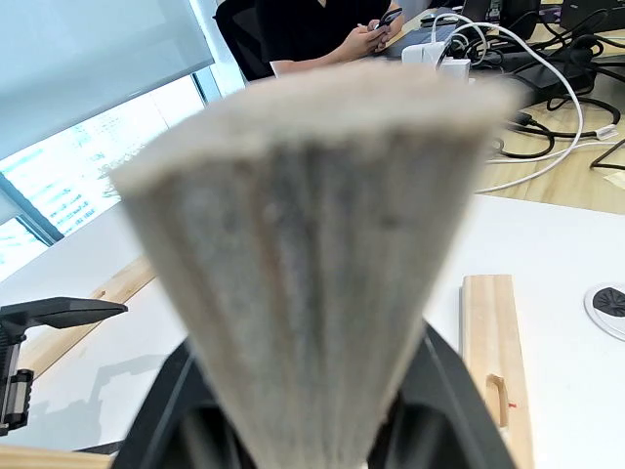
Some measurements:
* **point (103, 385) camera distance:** 30 cm
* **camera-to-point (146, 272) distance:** 39 cm
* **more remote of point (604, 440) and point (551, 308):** point (551, 308)
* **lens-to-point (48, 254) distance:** 51 cm
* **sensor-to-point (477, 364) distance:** 21 cm
